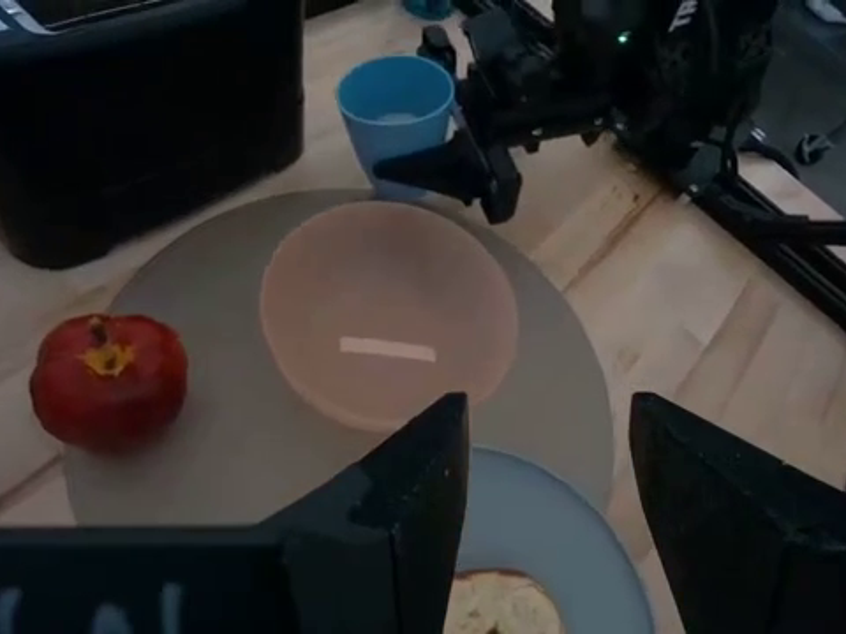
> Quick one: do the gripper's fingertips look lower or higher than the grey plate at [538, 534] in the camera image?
higher
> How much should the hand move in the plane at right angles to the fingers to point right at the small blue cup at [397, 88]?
left by 3.8 in and up by 3.0 in
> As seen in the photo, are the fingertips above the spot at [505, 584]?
yes
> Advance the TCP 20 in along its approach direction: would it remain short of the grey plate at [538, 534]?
no
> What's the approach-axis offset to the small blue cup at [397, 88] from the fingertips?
15.4 in
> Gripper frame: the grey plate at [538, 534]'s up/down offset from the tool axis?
down by 8.8 in
